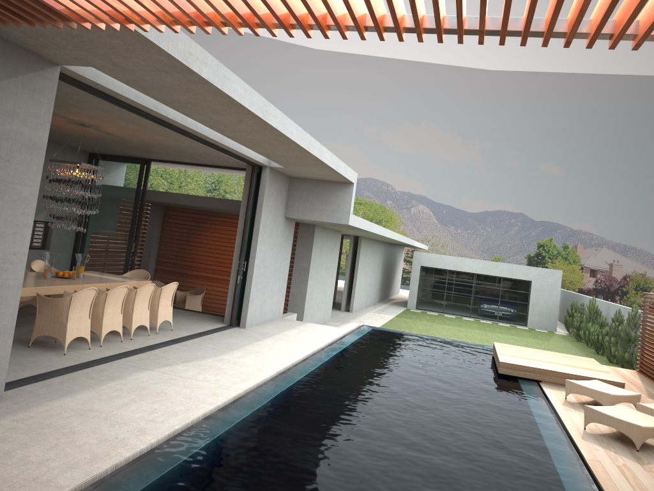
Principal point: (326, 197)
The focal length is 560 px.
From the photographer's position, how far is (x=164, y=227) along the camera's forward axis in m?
16.8

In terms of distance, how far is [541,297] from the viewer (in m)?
25.9

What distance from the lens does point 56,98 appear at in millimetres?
7298

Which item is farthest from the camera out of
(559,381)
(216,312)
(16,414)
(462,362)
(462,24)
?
(216,312)

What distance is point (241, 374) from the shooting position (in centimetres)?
753

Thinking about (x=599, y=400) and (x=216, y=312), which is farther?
(x=216, y=312)

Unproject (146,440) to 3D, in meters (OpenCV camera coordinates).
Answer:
(-1.54, 2.08, 4.83)

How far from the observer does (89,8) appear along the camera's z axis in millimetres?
3441

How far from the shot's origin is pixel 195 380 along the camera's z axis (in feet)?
22.8

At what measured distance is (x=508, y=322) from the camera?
26.2 metres

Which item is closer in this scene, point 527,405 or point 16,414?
point 16,414

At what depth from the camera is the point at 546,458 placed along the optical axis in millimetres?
5776

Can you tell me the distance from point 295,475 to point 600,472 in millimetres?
3151

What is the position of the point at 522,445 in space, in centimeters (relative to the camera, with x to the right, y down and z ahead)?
(211, 267, 609)

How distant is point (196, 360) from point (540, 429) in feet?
15.1

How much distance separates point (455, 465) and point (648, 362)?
8.91 metres

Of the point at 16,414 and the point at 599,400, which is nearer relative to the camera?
the point at 16,414

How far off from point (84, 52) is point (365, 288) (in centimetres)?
2003

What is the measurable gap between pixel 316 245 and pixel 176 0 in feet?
41.9

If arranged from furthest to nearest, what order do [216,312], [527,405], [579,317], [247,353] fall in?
[579,317], [216,312], [247,353], [527,405]

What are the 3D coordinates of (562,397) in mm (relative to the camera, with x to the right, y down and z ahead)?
(3662, 3089, 8759)

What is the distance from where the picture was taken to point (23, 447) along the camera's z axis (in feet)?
14.3

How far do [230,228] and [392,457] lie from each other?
11692 mm
